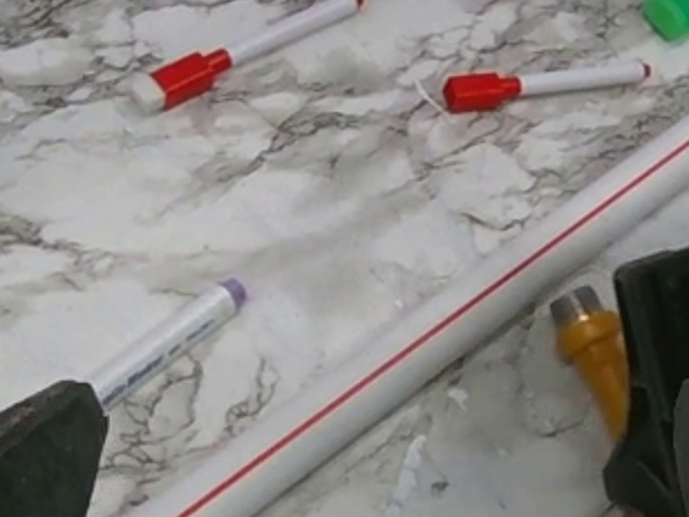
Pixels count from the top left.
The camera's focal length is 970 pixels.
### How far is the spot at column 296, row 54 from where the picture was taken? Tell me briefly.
From the viewpoint of this photo, the spot at column 296, row 54 is 43 cm away.

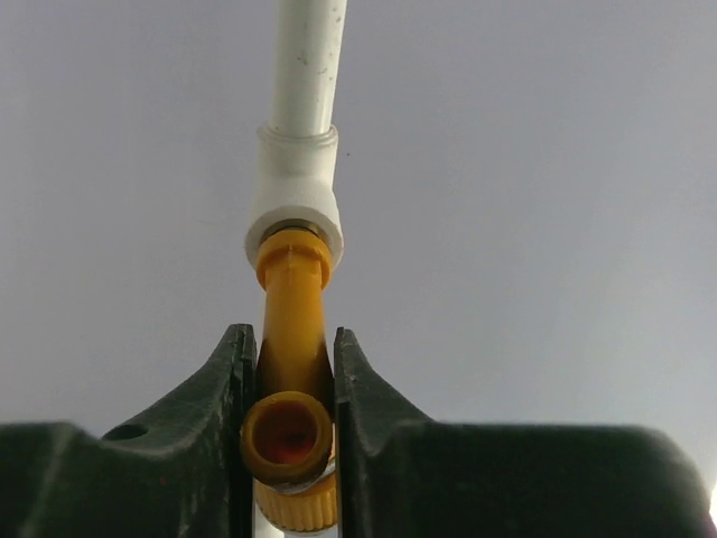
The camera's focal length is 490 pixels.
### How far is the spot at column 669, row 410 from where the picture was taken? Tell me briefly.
From the viewpoint of this photo, the spot at column 669, row 410 is 79 cm away.

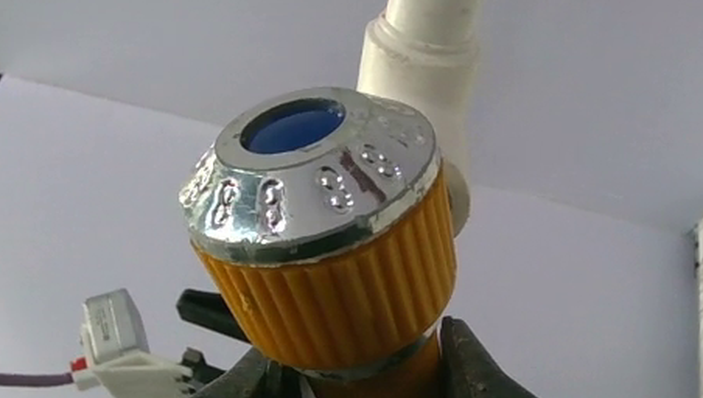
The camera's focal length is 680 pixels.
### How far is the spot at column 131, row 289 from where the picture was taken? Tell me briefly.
From the viewpoint of this photo, the spot at column 131, row 289 is 80 cm away.

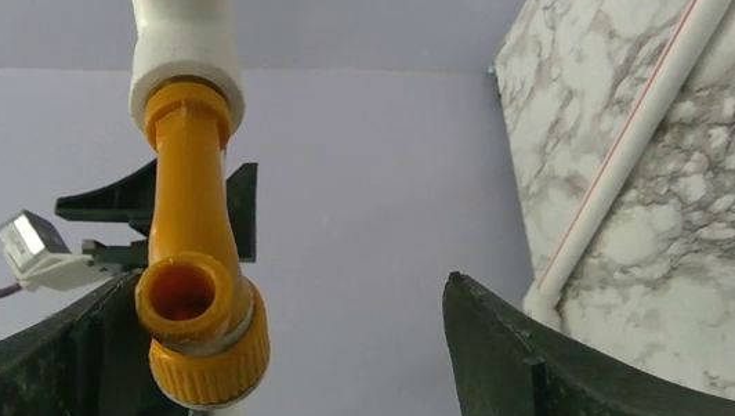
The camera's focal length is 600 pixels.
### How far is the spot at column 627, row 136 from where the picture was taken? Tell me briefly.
From the viewpoint of this photo, the spot at column 627, row 136 is 55 cm away.

